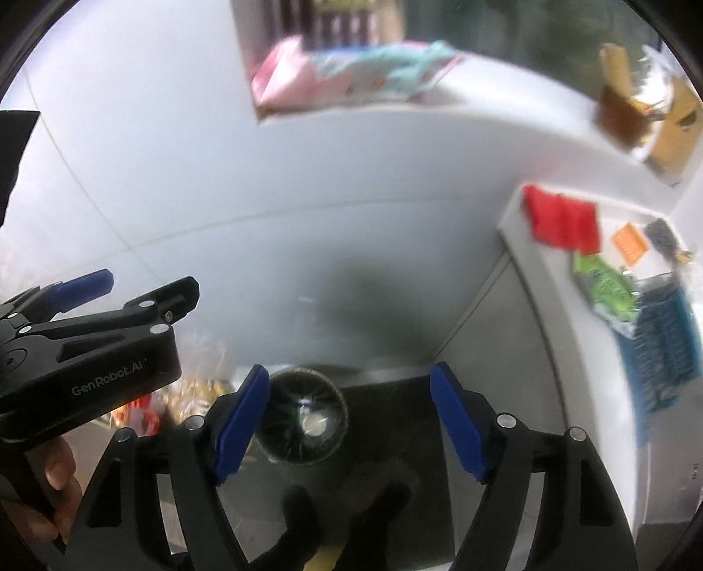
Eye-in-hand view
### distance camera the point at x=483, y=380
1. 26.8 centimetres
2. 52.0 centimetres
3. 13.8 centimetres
2. 52.0 centimetres

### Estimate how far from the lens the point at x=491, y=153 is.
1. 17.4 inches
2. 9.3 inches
2. 9.3 inches

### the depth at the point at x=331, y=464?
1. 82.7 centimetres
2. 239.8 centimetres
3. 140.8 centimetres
1. 82.7 centimetres

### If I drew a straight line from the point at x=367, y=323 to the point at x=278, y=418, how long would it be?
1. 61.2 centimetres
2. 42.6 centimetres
2. 42.6 centimetres

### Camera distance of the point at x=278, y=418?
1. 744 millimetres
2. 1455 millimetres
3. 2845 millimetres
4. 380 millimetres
1. 744 millimetres

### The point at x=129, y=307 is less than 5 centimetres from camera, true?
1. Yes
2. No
2. No

